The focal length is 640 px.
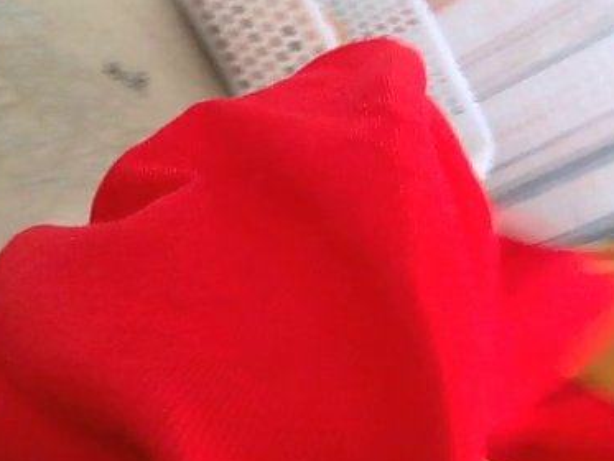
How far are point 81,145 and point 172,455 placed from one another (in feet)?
1.000

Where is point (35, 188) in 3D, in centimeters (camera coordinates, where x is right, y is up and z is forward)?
(-12.5, 1.9, 30.8)

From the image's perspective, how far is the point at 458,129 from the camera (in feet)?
2.014

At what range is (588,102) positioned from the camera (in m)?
0.627

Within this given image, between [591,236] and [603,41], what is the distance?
198 mm

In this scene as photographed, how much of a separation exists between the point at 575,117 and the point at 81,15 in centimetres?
47.8

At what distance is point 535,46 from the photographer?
0.640 metres

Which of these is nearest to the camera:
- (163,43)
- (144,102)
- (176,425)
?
(176,425)

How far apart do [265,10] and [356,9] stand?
9.03 inches

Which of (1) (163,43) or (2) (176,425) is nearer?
(2) (176,425)

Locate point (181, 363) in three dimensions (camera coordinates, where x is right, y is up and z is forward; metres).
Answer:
(-0.013, -0.014, 0.068)

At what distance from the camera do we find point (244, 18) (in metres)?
0.426

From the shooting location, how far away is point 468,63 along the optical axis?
26.52 inches

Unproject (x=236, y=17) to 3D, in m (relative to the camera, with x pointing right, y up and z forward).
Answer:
(-0.046, 0.141, 0.430)

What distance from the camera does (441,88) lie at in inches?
24.06

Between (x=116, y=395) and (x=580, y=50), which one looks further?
(x=580, y=50)

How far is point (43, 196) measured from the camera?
1.016ft

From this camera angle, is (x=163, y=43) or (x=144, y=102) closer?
(x=144, y=102)

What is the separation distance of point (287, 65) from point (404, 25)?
0.233 m

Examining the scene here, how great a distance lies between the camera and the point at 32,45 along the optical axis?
34.2 centimetres

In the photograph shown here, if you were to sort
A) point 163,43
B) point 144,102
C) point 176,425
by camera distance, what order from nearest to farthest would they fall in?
point 176,425 → point 144,102 → point 163,43

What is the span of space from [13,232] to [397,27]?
1.415 ft

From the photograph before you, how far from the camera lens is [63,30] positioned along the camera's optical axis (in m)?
0.365
